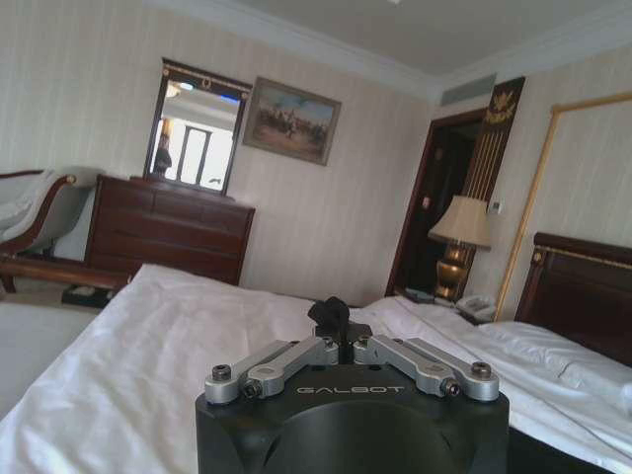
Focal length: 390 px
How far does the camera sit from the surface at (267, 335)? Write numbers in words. one hundred twenty-one centimetres
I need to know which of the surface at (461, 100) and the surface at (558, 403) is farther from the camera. the surface at (461, 100)
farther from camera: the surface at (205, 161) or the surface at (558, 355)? the surface at (205, 161)
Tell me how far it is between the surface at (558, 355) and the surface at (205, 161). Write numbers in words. two hundred ninety-one centimetres
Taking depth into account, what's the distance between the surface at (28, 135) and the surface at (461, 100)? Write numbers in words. three hundred sixty-one centimetres
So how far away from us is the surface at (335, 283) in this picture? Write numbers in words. three hundred ninety-two centimetres
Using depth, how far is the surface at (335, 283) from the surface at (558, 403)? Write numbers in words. two hundred ninety-four centimetres
